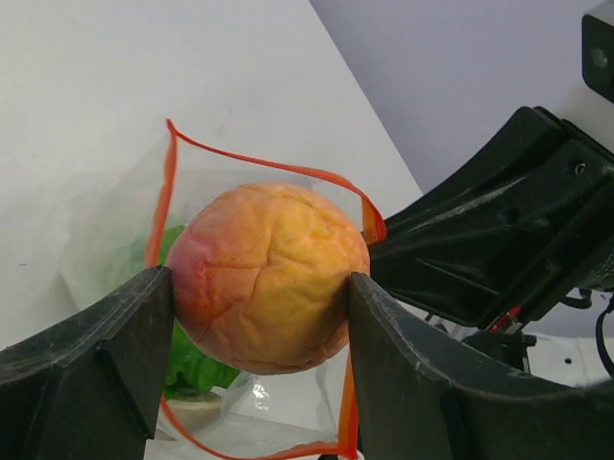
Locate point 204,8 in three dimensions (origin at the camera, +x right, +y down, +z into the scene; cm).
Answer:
(-13.4, -28.9, 61.8)

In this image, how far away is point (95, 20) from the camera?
49.6 cm

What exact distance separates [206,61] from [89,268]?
310 millimetres

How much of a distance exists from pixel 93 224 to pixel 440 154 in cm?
59.7

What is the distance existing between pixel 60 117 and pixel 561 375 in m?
0.55

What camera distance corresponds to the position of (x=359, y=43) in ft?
2.70

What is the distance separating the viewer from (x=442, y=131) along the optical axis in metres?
0.81

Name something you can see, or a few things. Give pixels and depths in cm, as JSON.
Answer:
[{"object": "peach", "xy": [264, 274], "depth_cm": 13.7}]

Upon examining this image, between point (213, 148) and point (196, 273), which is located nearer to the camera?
point (196, 273)

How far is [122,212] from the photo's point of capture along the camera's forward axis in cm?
44.1

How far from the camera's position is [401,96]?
82.2 centimetres

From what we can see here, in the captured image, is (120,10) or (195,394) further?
(120,10)

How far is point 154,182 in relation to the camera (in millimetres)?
475

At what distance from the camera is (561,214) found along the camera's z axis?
0.718ft

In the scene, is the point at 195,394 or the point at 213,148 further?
the point at 213,148

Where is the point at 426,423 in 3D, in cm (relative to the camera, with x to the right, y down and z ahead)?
(1.7, 2.7, 6.9)

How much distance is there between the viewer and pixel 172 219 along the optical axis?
47.3cm
